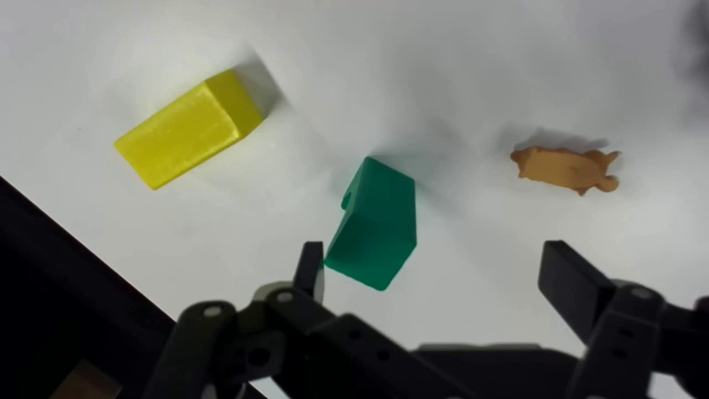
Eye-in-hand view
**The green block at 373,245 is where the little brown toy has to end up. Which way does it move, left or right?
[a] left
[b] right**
a

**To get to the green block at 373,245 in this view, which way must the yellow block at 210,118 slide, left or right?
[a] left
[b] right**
b

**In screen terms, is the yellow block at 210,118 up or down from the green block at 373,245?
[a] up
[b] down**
a

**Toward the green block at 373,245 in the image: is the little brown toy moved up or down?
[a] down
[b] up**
a

